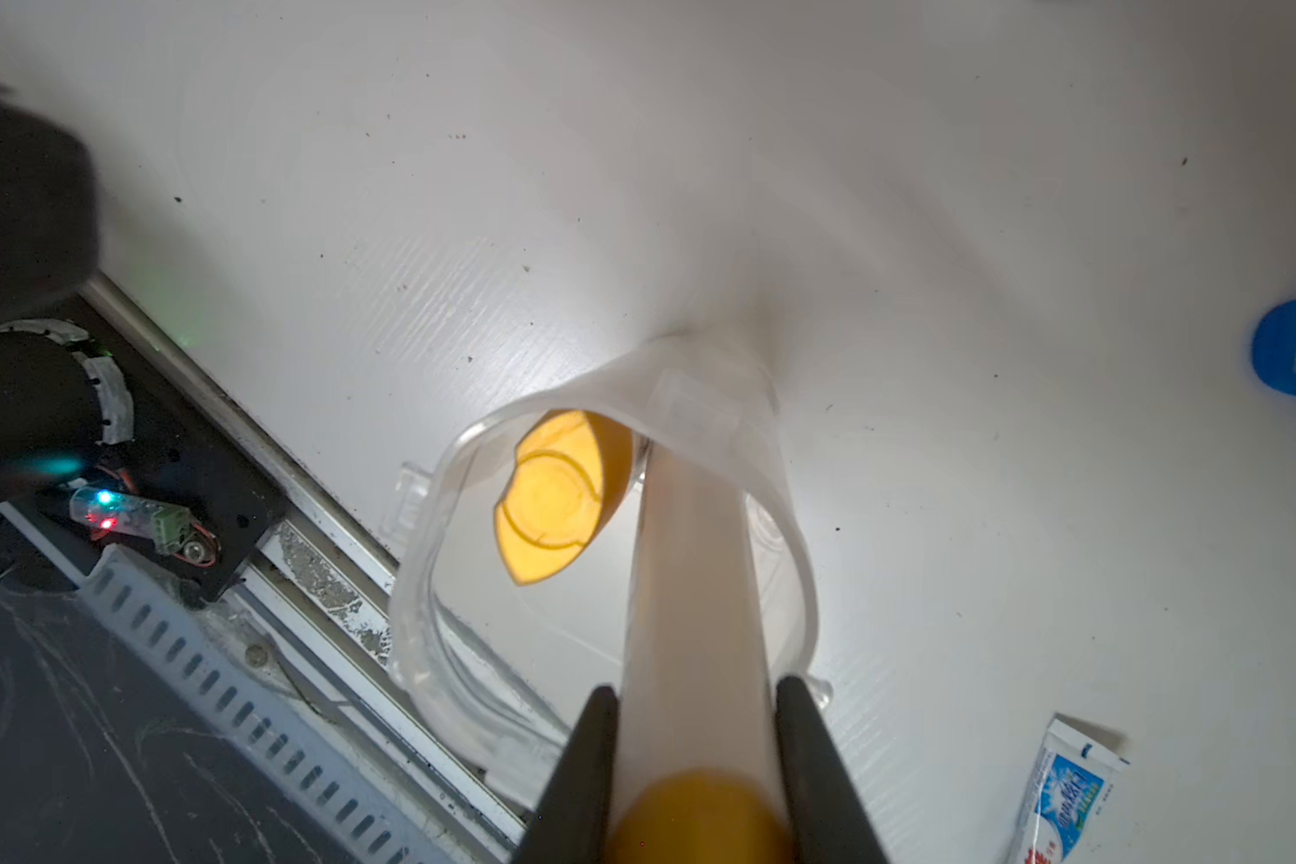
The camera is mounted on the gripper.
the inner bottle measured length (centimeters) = 3.8
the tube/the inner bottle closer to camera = inner bottle
